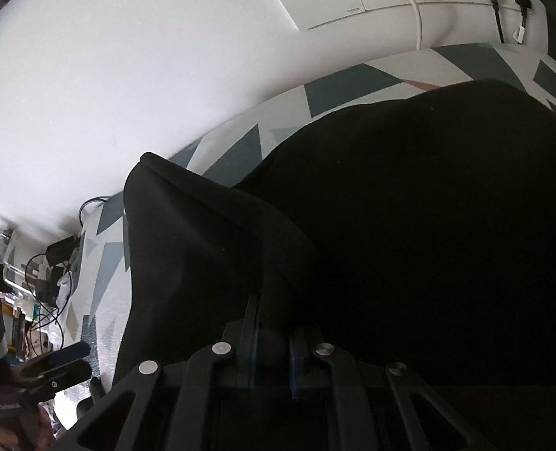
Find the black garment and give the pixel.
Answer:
(392,244)

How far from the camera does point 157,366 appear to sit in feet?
0.22

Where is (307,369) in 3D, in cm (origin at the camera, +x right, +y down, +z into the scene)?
(1.0, 4.9, 7.1)

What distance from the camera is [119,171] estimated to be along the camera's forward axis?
0.34 m

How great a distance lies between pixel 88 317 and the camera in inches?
12.24

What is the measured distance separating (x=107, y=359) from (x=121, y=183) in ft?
1.01

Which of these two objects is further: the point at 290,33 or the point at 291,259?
the point at 290,33

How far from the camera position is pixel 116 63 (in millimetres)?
185

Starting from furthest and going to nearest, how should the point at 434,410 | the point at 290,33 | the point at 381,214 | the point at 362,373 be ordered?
the point at 290,33 → the point at 381,214 → the point at 362,373 → the point at 434,410

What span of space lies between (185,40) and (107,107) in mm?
144

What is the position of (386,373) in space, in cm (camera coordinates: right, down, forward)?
(3.8, 5.1, 6.5)

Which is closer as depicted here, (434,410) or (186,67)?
(434,410)

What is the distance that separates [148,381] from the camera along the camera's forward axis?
58 mm

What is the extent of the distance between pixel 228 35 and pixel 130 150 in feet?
0.75

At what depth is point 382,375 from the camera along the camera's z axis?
6.5 cm

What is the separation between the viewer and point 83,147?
0.28m

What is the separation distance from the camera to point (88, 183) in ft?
1.15

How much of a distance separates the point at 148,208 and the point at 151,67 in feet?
0.61
